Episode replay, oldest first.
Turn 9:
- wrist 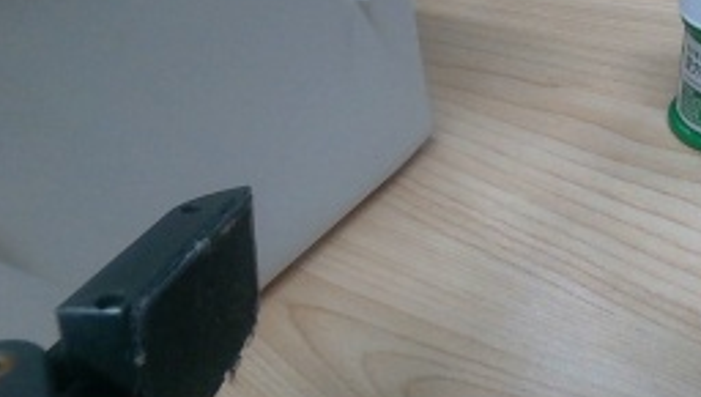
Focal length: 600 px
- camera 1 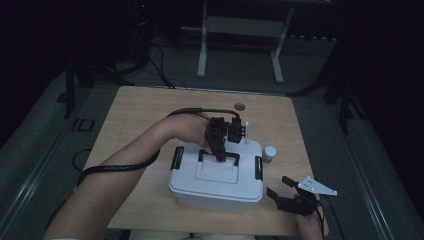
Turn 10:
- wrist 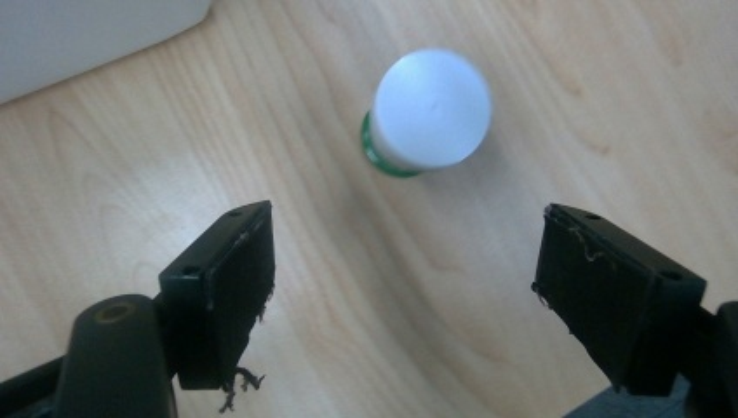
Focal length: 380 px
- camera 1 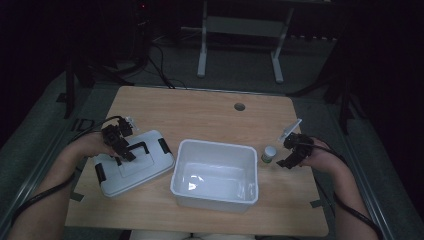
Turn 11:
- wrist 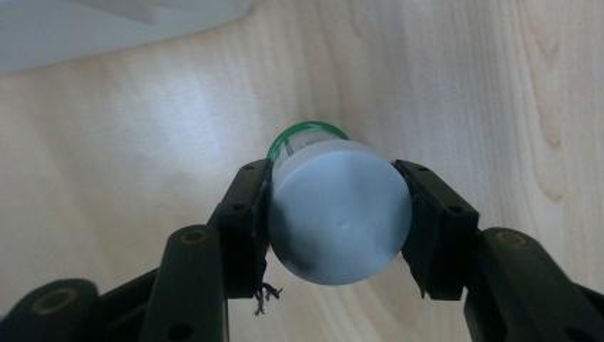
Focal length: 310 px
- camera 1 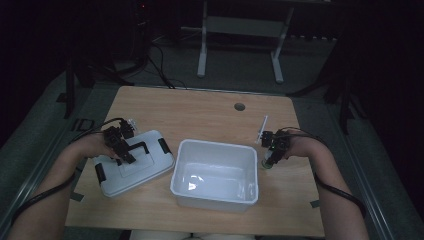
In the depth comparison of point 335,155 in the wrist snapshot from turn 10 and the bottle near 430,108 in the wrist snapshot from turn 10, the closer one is the bottle near 430,108 in the wrist snapshot from turn 10.
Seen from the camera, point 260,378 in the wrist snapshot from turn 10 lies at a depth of 17.7 centimeters.
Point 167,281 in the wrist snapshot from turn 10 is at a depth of 6.5 centimeters.
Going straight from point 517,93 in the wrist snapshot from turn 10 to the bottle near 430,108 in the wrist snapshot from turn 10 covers 8.5 centimeters.
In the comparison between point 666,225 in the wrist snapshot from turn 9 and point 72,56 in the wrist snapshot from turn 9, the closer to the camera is point 72,56 in the wrist snapshot from turn 9.
